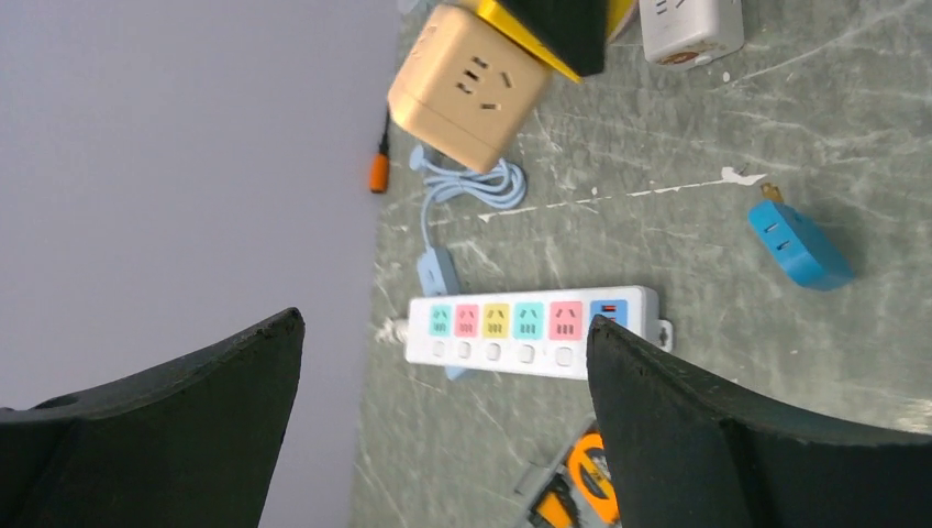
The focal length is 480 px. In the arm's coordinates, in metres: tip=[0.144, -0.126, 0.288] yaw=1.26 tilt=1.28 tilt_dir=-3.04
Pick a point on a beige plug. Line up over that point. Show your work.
Beige plug: at (470, 81)
Spot straight below the gripper: (796, 343)
Error right in the image ~ -0.030 m
Error up in the image ~ 0.109 m
Image right, in the arm's axes = (cos(yaw), sin(yaw)) = (cos(1.26), sin(1.26)) = (0.306, 0.952)
Image up, in the arm's axes = (-sin(yaw), cos(yaw)) = (-0.952, 0.306)
Move = error right * image right + error up * image up = -0.030 * (0.306, 0.952) + 0.109 * (-0.952, 0.306) = (-0.113, 0.005) m
Goal = tip + move = (0.144, -0.126) + (-0.113, 0.005) = (0.031, -0.121) m
Length of the move = sqrt((-0.113)**2 + 0.005**2) = 0.113 m
Lined up already (within 0.02 m)? 0.113 >= 0.02, so no
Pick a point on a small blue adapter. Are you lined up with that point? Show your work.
Small blue adapter: at (810, 259)
Spot straight below the gripper: (796, 343)
Error right in the image ~ 0.032 m
Error up in the image ~ 0.044 m
Image right, in the arm's axes = (cos(yaw), sin(yaw)) = (cos(1.26), sin(1.26)) = (0.306, 0.952)
Image up, in the arm's axes = (-sin(yaw), cos(yaw)) = (-0.952, 0.306)
Move = error right * image right + error up * image up = 0.032 * (0.306, 0.952) + 0.044 * (-0.952, 0.306) = (-0.032, 0.044) m
Goal = tip + move = (0.144, -0.126) + (-0.032, 0.044) = (0.112, -0.082) m
Length of the move = sqrt((-0.032)**2 + 0.044**2) = 0.054 m
Lined up (within 0.02 m)? 0.054 >= 0.02, so no
